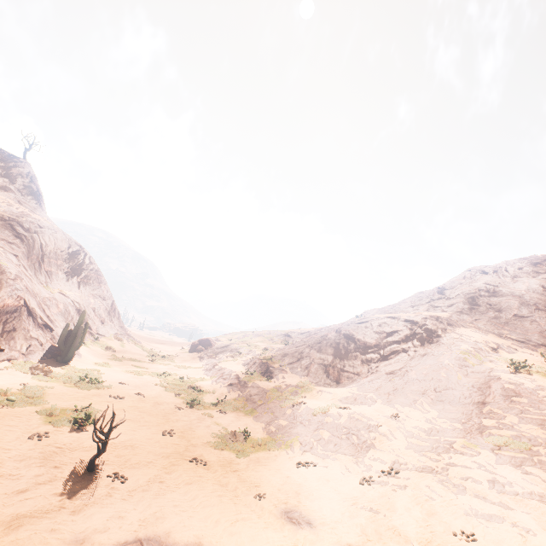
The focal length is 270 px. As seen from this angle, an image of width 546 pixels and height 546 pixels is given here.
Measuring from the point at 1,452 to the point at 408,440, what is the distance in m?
14.7

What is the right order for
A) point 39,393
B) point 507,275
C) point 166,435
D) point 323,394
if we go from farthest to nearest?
point 507,275, point 323,394, point 39,393, point 166,435

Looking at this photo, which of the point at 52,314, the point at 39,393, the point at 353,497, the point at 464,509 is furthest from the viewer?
the point at 52,314

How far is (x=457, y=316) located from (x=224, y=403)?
23.6 metres

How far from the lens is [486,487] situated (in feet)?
26.4

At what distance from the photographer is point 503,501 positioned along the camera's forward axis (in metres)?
7.43

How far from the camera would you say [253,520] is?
7.30 meters

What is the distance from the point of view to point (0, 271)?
763 inches

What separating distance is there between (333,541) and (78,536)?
5.86 metres

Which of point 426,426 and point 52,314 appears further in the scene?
point 52,314

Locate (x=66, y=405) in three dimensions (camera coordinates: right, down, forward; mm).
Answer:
(-9917, 6359, 13086)

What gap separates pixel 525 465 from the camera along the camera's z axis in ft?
28.5

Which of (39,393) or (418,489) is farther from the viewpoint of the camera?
(39,393)

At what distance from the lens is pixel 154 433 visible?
12281 millimetres

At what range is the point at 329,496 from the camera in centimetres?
859

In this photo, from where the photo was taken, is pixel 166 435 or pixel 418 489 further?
pixel 166 435

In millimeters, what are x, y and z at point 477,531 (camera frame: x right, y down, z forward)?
(4879, 6183, 6520)

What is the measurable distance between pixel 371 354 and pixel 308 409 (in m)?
9.83

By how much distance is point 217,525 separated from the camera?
7086mm

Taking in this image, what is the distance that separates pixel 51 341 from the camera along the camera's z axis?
70.9 ft

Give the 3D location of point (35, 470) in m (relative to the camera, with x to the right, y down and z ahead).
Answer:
(-6.94, 5.77, 7.97)

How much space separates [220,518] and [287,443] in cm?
649

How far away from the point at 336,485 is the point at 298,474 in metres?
1.65
